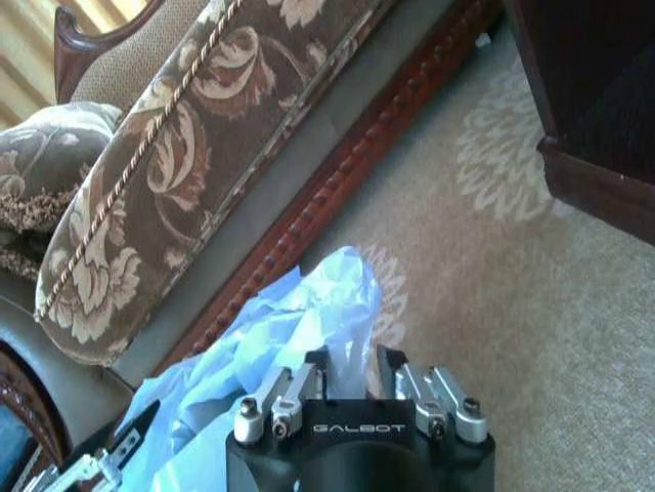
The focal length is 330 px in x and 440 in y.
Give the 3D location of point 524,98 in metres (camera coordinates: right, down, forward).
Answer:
(0.385, -0.228, 0.657)

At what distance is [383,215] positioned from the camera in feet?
2.567

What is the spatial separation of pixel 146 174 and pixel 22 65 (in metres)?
1.943

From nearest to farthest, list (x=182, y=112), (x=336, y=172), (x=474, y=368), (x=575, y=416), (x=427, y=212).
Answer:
(x=575, y=416), (x=474, y=368), (x=182, y=112), (x=427, y=212), (x=336, y=172)

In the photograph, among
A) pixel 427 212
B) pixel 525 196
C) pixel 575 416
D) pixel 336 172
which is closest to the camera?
pixel 575 416

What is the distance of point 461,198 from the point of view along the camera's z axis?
63.6 centimetres

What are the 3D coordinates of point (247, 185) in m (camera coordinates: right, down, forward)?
(-0.161, -0.097, 0.641)

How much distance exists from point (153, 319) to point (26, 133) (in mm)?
424

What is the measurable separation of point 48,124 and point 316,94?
67.3cm

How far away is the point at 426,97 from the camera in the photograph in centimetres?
75.4

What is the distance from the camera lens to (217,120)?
1.951 ft

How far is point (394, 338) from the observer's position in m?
0.572

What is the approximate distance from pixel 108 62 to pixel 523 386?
63.18 inches

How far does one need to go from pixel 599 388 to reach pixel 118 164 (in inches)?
29.60

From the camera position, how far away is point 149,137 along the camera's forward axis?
59.2cm

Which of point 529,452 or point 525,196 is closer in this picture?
point 529,452

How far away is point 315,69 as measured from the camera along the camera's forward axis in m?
0.596

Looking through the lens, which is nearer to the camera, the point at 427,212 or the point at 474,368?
the point at 474,368

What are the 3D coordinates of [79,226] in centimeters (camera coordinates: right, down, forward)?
(-47.0, -3.6, 61.7)

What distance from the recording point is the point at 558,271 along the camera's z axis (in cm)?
43.6

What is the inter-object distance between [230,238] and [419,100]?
1.584ft

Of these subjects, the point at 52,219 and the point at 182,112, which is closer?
the point at 182,112

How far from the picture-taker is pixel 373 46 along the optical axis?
69.6cm
